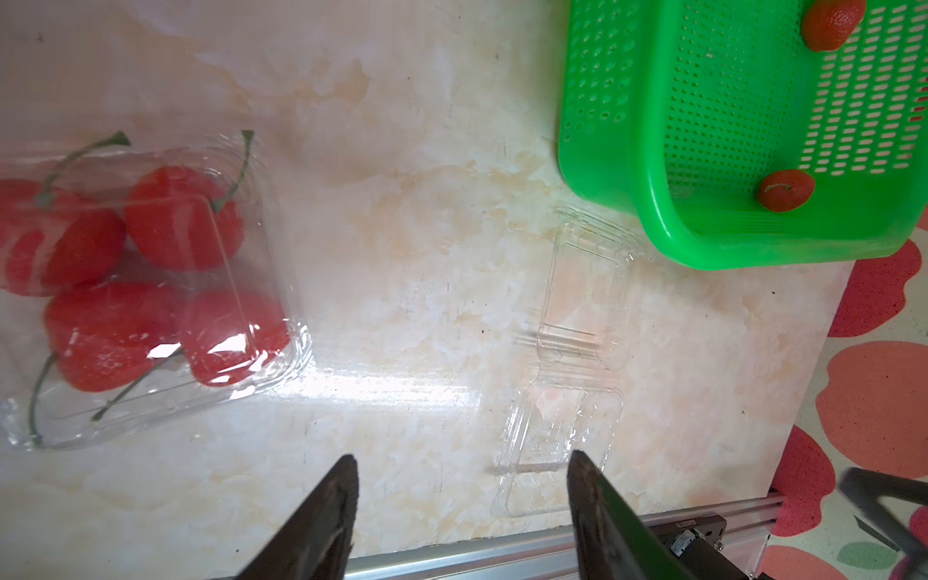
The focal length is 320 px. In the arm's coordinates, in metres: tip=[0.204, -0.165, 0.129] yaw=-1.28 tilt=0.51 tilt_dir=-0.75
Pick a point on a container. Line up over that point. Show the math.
Container: at (146, 282)
Where the gripper would land: (375, 333)
Offset right in the picture ≈ -0.092 m
Offset up in the picture ≈ 0.043 m
Picture right, in the arm's axes = (cos(yaw), sin(yaw)) = (cos(-1.28), sin(-1.28)) = (0.287, -0.958)
Picture up, in the arm's axes = (-sin(yaw), cos(yaw)) = (0.958, 0.287)
Move = offset right × picture right + offset up × picture up = -0.092 × (0.287, -0.958) + 0.043 × (0.958, 0.287) = (0.015, 0.100) m
Target = tip + move = (0.204, -0.165) + (0.015, 0.100) = (0.219, -0.065) m
Length of the move = √(0.015² + 0.100²) = 0.101 m
Already lined up (within 0.02 m)? 0.101 ≥ 0.02, so no
